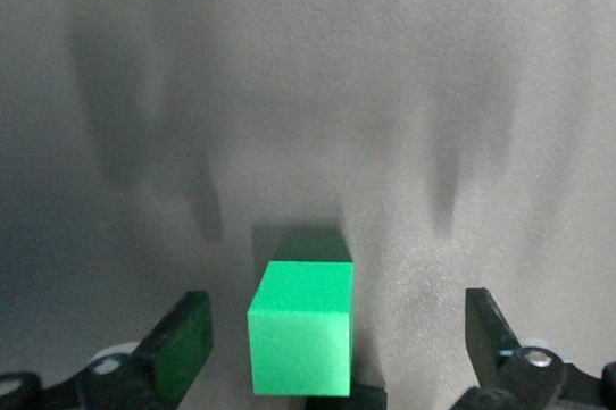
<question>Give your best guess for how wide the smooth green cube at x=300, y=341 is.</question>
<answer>Approx. 3.5 centimeters</answer>
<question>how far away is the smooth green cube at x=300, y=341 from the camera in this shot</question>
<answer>Approx. 14.8 centimeters</answer>
